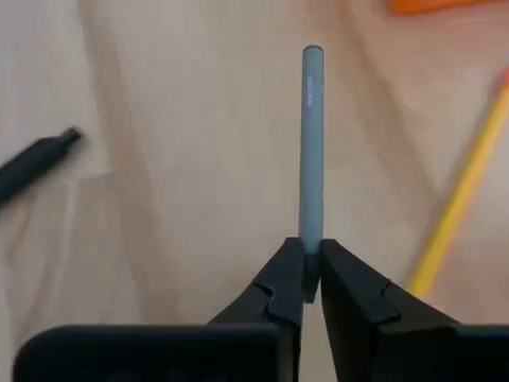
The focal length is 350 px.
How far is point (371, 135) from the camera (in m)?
0.169
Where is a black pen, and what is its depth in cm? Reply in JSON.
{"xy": [9, 191], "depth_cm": 13.8}
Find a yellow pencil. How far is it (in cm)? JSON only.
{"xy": [464, 185], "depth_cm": 16.2}
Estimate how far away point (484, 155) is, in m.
0.168
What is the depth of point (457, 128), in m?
0.175
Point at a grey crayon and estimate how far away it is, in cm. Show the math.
Position in the image: (311, 150)
Edges: (309, 301), (314, 45)
Size in pixels = √((314 − 309)² + (301 − 45)²) = 256 px
Physical size ≈ 8.5 cm
Depth = focal length × physical size / size in pixels = 350 × 8.5 / 256 = 11.6 cm
